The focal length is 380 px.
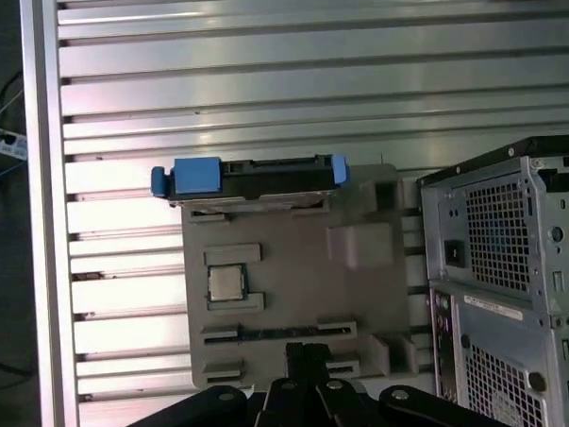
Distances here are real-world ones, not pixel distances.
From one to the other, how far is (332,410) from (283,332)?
26.4cm

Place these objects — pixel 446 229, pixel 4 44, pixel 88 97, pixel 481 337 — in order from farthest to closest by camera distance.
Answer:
1. pixel 4 44
2. pixel 88 97
3. pixel 446 229
4. pixel 481 337

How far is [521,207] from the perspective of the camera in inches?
9.69

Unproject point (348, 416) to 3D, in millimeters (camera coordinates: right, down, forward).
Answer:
(17, 54, 98)

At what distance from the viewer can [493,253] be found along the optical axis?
28.2cm

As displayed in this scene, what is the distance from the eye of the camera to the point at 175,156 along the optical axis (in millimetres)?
378

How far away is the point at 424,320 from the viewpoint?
376 millimetres

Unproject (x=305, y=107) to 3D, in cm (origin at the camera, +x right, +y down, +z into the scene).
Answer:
(2.1, -10.9, 38.4)

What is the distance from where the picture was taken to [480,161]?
0.866 feet

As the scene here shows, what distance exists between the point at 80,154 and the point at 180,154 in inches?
4.10

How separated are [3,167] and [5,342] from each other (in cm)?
55.3

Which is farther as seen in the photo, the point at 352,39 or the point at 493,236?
the point at 352,39

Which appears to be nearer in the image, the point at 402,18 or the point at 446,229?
the point at 446,229

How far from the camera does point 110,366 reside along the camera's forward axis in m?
0.366

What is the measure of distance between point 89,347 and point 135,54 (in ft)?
0.983

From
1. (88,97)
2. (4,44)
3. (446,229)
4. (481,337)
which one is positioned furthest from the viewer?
(4,44)

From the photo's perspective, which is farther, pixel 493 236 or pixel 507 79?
pixel 507 79

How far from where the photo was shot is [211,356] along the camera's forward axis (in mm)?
360

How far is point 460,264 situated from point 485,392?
10.3 cm

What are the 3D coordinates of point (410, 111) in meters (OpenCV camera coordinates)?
(0.130, -0.106, 0.387)

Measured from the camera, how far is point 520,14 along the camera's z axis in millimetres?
396

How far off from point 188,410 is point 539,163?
0.225 m

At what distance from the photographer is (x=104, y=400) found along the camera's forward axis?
36.7cm
